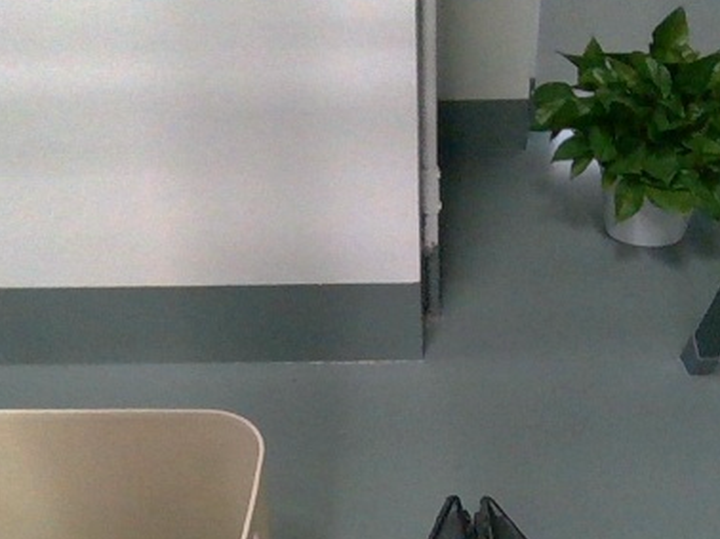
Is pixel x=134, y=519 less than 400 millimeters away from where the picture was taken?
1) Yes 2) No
2) No
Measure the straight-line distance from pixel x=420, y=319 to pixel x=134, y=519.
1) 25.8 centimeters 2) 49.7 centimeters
2) 49.7 centimeters
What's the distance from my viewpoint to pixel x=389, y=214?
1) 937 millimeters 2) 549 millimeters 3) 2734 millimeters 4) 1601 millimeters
1) 937 millimeters
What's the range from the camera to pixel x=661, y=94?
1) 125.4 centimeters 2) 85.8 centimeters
1) 125.4 centimeters
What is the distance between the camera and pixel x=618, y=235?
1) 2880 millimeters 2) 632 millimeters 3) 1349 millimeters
3) 1349 millimeters
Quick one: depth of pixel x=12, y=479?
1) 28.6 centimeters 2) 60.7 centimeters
2) 60.7 centimeters
